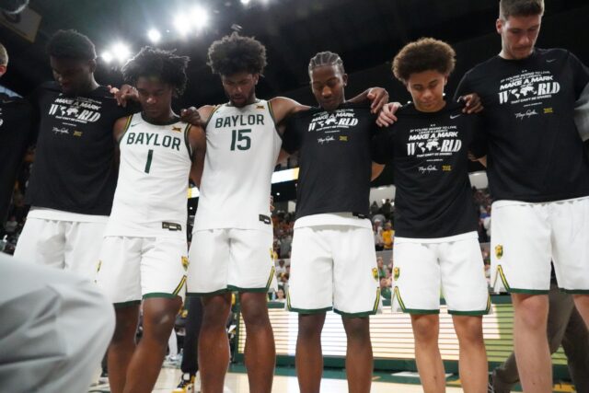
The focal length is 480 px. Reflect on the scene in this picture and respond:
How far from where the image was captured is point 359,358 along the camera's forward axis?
2.63 metres

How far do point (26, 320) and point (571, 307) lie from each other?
3318 mm

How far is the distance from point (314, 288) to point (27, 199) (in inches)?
72.5

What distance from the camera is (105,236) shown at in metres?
2.83

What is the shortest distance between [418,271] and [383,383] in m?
3.20

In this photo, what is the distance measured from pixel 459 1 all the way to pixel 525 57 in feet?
24.7

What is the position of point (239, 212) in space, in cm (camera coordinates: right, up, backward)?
(-32, -9, -286)

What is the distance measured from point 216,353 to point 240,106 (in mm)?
1540

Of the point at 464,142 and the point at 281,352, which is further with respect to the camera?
the point at 281,352

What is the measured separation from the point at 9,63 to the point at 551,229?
12800mm

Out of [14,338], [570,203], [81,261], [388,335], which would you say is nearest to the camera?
[14,338]

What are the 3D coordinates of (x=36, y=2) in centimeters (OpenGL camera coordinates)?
(-531, 399, -994)

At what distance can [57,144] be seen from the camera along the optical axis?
305 centimetres

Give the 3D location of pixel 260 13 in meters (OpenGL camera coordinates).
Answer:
(-0.70, 3.83, -10.12)

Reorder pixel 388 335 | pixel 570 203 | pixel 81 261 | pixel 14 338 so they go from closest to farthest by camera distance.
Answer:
pixel 14 338
pixel 570 203
pixel 81 261
pixel 388 335

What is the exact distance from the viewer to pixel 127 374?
258 cm

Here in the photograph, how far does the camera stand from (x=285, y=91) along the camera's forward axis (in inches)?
498

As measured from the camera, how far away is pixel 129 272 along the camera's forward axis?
2.75 meters

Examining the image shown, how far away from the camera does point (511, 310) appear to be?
225 inches

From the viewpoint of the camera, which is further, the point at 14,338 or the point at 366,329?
the point at 366,329

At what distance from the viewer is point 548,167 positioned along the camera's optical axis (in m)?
2.50

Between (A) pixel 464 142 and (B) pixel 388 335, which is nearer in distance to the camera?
(A) pixel 464 142

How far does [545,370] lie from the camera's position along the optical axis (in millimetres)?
2338
